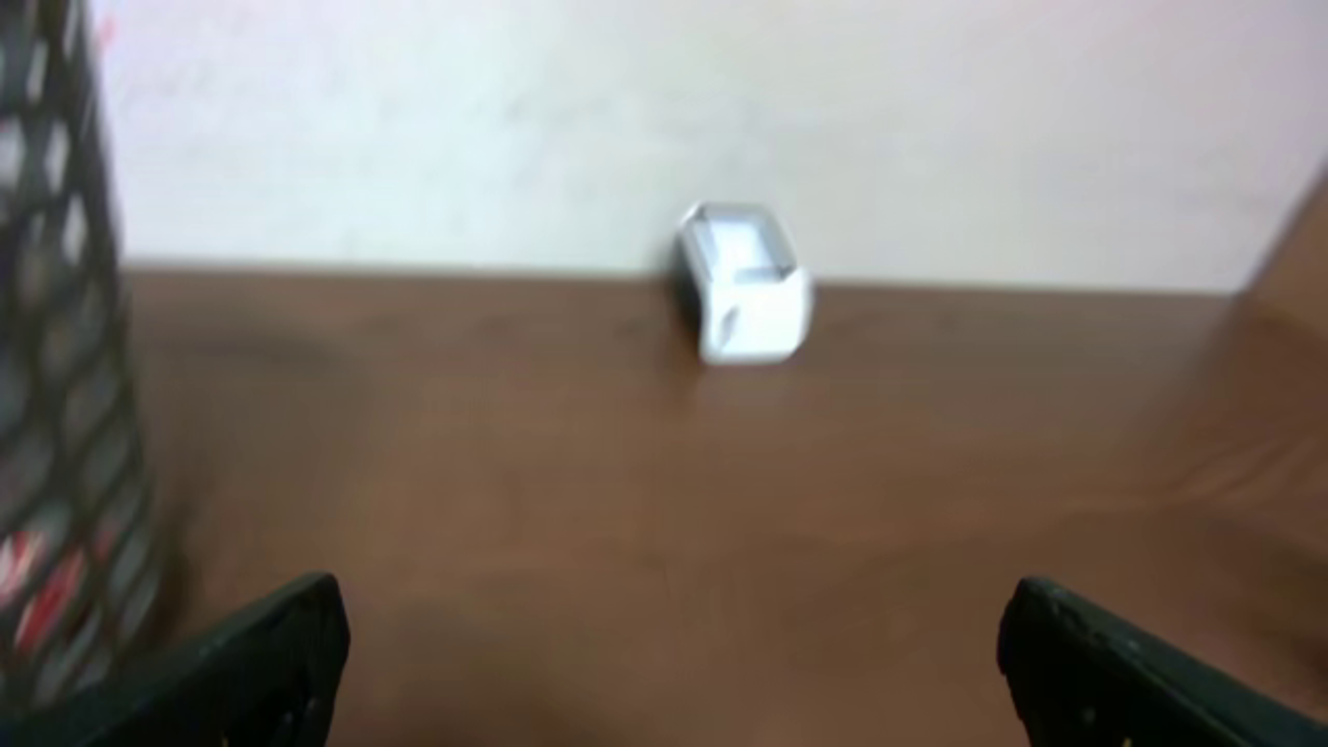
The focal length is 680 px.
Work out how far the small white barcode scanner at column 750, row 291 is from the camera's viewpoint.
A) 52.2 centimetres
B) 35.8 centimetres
A
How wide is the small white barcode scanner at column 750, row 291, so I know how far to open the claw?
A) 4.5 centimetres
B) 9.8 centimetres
B
